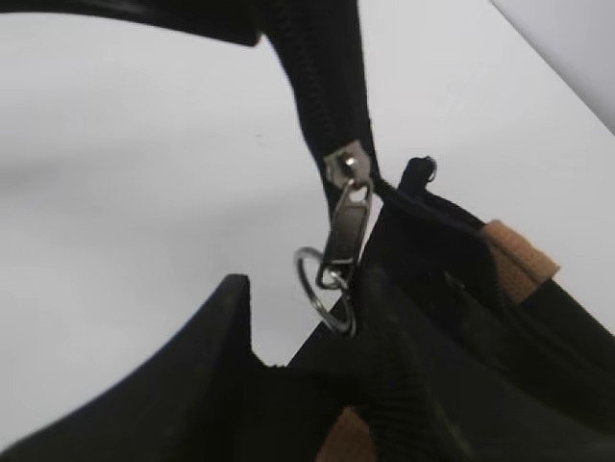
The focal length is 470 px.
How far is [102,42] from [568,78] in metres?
0.462

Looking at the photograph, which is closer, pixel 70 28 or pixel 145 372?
pixel 145 372

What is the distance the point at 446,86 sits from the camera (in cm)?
45.3

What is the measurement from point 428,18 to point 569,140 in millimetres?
195

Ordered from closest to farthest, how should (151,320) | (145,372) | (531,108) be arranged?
(145,372), (151,320), (531,108)

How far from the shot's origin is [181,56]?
0.459 m

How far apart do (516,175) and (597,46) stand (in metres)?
0.162

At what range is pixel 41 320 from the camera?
0.317 metres

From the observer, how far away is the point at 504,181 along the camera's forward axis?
1.296 ft

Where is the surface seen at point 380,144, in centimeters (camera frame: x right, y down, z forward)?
(6.1, -6.0, 41.0)

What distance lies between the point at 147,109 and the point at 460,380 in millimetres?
403

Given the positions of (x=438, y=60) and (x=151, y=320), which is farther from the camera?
(x=438, y=60)

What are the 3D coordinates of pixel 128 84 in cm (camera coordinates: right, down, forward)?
(-16.7, -11.9, 43.6)

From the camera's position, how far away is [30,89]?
0.427 metres

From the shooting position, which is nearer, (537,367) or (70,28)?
(537,367)

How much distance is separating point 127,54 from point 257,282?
0.895ft

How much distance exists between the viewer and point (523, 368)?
0.146 metres

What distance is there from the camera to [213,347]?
0.273 feet

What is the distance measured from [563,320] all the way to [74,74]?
44.5 centimetres

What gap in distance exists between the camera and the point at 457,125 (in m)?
0.426

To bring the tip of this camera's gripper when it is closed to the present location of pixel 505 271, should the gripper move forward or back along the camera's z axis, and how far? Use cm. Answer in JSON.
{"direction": "forward", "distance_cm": 3.9}

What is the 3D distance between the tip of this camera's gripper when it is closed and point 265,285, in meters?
0.219

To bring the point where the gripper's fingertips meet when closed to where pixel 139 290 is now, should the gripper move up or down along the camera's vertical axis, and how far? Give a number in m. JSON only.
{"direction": "down", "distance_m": 0.028}

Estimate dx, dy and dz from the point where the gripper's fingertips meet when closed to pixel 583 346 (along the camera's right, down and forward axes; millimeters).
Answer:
(86, 16, 26)

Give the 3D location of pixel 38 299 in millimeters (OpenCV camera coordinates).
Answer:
(-185, 59, 324)

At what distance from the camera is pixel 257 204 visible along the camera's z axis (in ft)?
1.221

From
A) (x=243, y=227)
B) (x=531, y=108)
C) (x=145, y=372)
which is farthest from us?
(x=531, y=108)
